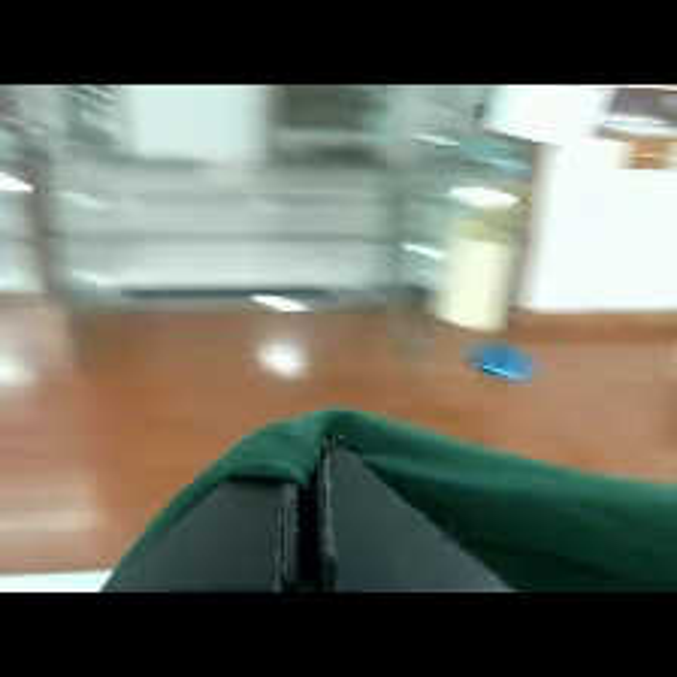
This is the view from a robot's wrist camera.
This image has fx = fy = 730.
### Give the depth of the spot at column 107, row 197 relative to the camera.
It's roughly 1552 mm from the lens.

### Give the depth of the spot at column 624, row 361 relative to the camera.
It's roughly 1449 mm from the lens.

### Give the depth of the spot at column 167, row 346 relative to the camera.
It's roughly 1388 mm from the lens.

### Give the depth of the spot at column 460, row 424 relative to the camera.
It's roughly 1221 mm from the lens.

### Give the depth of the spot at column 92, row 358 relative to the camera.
It's roughly 1331 mm from the lens.

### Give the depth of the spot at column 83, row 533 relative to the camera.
It's roughly 953 mm from the lens.

